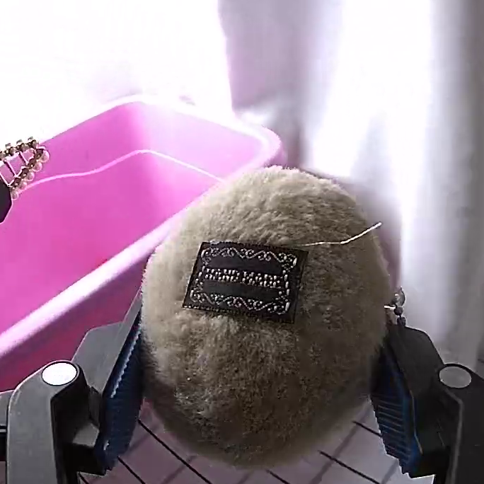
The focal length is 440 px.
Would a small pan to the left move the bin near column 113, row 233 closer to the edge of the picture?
No
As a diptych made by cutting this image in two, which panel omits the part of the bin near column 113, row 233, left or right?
Right
